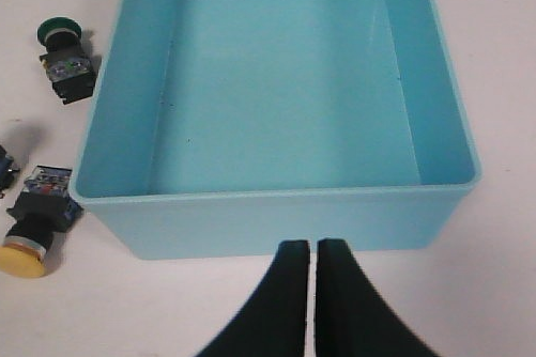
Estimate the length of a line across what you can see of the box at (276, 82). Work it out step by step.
Physical span ≈ 23.5 cm
Edge pixels: (98, 82), (454, 82)
Span in pixels = 454 - 98 = 356 px
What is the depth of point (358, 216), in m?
0.336
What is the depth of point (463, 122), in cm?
32.8
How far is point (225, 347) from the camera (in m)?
0.072
